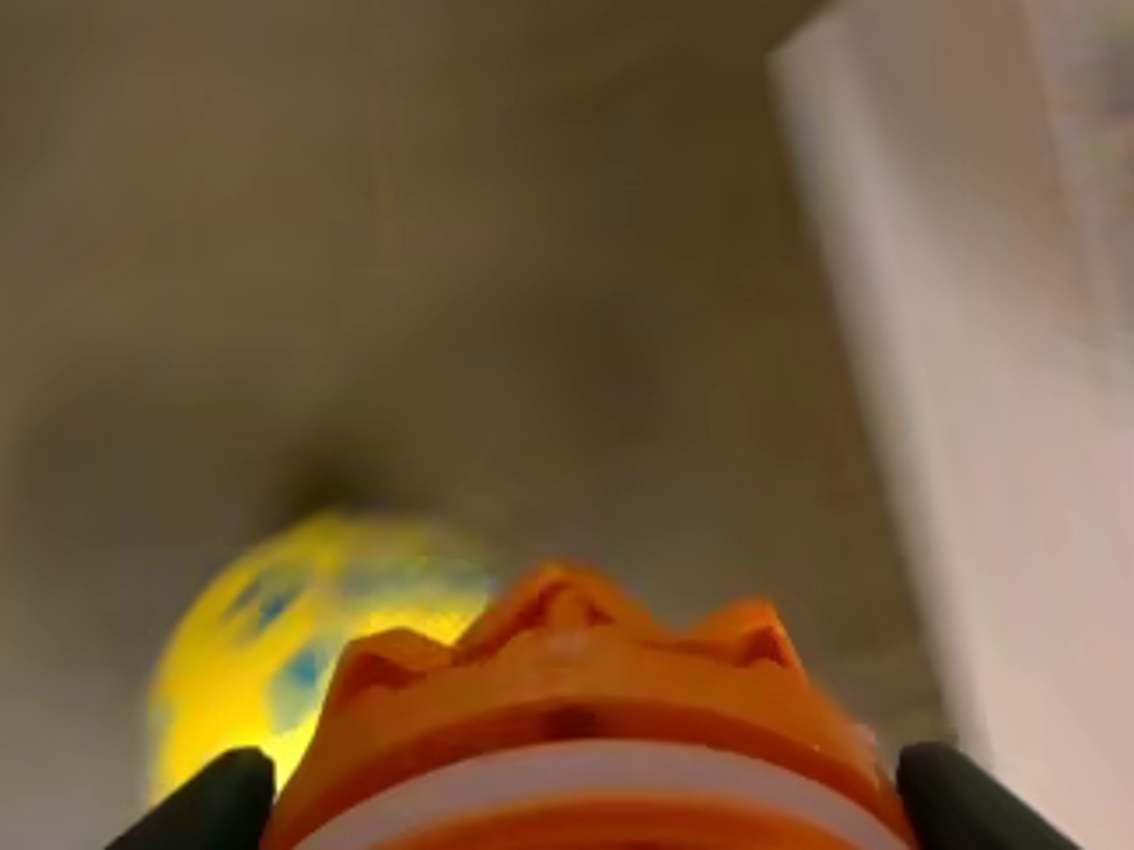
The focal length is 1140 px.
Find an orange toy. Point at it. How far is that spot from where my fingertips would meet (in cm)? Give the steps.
Where the fingertips would meet: at (590, 807), depth ≈ 9.5 cm
Orange toy: at (589, 841), depth ≈ 7.2 cm
Ahead = object depth - fingertip depth = 7.2 - 9.5 = -2.3 cm
Right of the fingertips ≈ 0.0 cm
Down from the fingertips ≈ -0.6 cm
Total distance = sqrt(ahead^2 + right^2 + down^2) = sqrt((-2.3)^2 + 0.0^2 + (-0.6)^2) = 2.4 cm
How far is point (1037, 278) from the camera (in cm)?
17.2
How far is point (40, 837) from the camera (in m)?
0.223
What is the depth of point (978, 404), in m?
0.208
